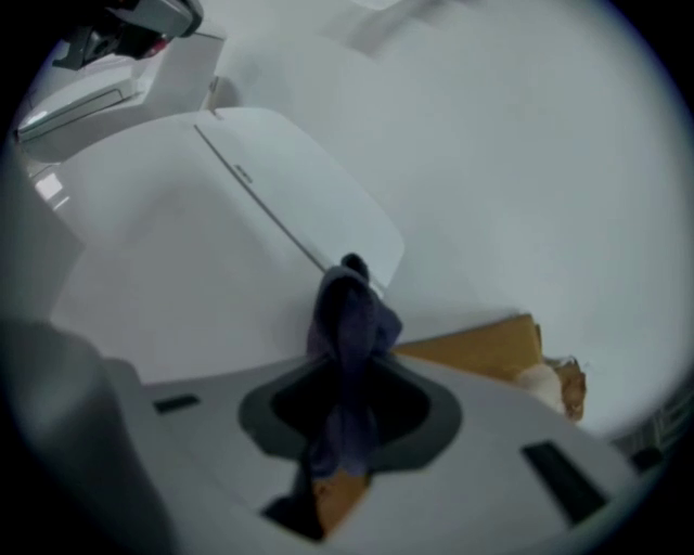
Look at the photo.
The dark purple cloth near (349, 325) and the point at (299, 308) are 5.3 centimeters apart.
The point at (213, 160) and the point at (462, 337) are 65.0 centimeters apart.
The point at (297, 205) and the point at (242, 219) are 6.5 centimeters apart.
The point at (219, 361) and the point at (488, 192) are 46.6 centimeters apart.
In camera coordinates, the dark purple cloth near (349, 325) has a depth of 10.5 centimeters.
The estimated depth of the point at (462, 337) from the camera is 41.5 centimeters.
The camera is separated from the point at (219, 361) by 8.6 centimeters.
